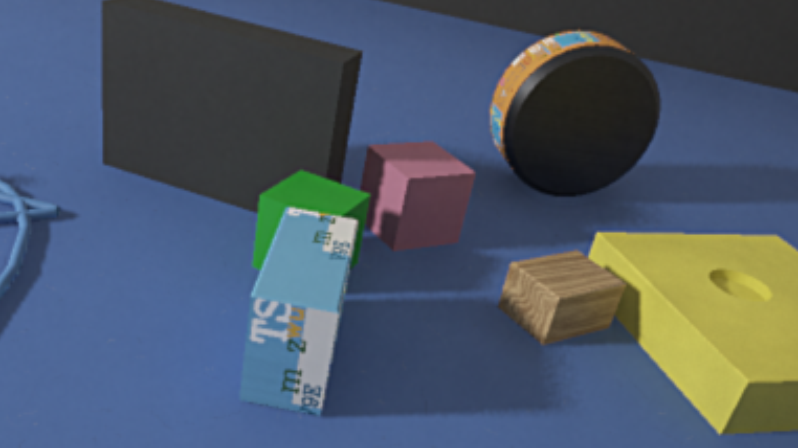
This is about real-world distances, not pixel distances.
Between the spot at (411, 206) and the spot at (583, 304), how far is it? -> 0.09 m
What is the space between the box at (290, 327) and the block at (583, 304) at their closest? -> 0.07 m
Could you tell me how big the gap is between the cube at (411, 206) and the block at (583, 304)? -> 0.05 m
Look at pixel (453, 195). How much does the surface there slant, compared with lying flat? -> 90°
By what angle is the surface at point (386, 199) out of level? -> 90°
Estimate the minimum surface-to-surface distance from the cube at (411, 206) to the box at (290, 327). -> 0.06 m
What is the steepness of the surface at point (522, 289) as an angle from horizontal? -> 89°
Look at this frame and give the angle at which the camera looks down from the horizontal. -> 26°
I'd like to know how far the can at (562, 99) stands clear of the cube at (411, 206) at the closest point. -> 0.05 m
